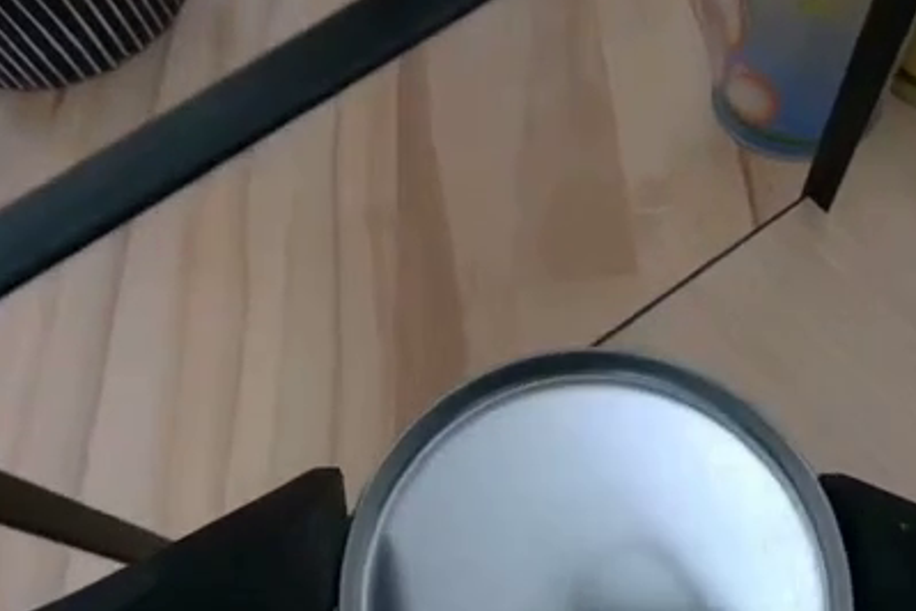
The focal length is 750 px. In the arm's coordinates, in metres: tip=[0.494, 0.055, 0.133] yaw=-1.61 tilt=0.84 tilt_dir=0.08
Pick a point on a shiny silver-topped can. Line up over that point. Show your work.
Shiny silver-topped can: pixel (593, 573)
Spot straight below the gripper: (597, 513)
Gap right in the image ≈ -0.001 m
Gap up in the image ≈ -0.011 m
Image right, in the arm's axes = (cos(yaw), sin(yaw)) = (cos(-1.61), sin(-1.61)) = (-0.039, -0.999)
Image up, in the arm's axes = (-sin(yaw), cos(yaw)) = (0.999, -0.039)
Move = gap right × image right + gap up × image up = -0.001 × (-0.039, -0.999) + (-0.011) × (0.999, -0.039) = (-0.011, 0.001) m
Target = tip + move = (0.494, 0.055) + (-0.011, 0.001) = (0.483, 0.056) m
Length of the move = √((-0.011)² + 0.001²) = 0.011 m
Already lined up (within 0.02 m)? 0.011 < 0.02, so yes
